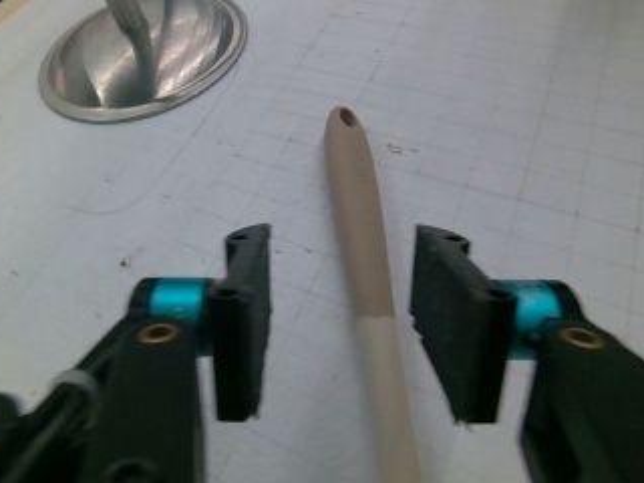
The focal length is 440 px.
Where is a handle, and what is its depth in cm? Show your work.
Position in the image: (367, 250)
Edge pixels: (351, 299), (391, 292)
Apparent span = √((391 − 351)² + (299 − 292)²) = 41 px
Physical span ≈ 1.6 cm
Depth = focal length × physical span ÷ apparent span = 440 × 1.6 ÷ 41 = 17.2 cm
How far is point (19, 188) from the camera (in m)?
0.25
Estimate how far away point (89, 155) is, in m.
0.26
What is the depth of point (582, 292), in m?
0.17
